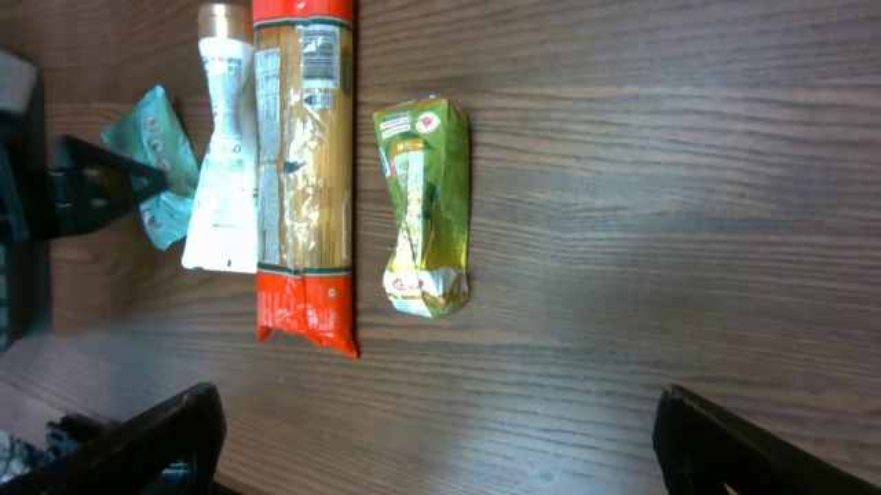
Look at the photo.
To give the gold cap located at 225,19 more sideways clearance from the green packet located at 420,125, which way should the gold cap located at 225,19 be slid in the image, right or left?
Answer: left
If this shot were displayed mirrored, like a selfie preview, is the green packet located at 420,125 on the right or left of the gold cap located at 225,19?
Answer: left
